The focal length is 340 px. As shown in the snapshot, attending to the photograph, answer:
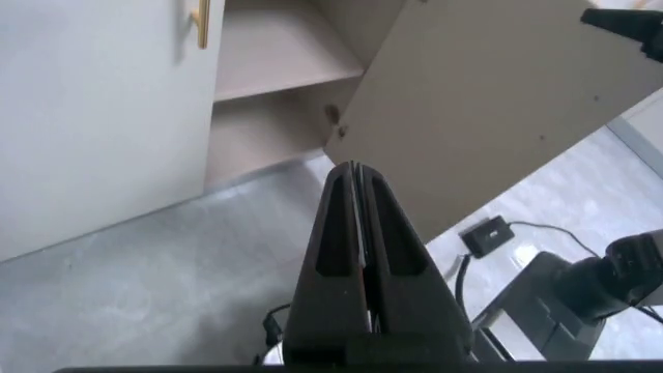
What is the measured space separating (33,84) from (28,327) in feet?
1.74

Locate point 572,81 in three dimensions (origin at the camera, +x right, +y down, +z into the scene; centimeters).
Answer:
(37.2, -16.7, 51.0)

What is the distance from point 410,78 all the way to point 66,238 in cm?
75.1

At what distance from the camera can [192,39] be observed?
0.42 metres

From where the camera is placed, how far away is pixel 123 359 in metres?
0.67

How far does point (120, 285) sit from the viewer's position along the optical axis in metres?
0.72

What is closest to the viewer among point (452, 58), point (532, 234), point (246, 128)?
point (452, 58)

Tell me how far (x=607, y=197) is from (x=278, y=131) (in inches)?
73.21

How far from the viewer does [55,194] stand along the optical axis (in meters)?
0.51

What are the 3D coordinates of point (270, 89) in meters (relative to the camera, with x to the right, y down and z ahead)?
(-0.111, -0.192, 0.642)

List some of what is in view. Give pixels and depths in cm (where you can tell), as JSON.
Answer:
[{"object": "small black box", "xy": [487, 233], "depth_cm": 122.1}, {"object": "thin cable", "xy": [548, 226]}]

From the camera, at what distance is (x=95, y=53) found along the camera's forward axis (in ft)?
1.18

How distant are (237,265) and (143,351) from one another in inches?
10.33

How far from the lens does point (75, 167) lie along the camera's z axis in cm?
48.9

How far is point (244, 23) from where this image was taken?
0.71m

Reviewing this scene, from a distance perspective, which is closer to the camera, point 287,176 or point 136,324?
point 136,324

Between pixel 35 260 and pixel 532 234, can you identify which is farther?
pixel 532 234

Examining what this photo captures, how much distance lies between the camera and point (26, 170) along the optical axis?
0.44 m
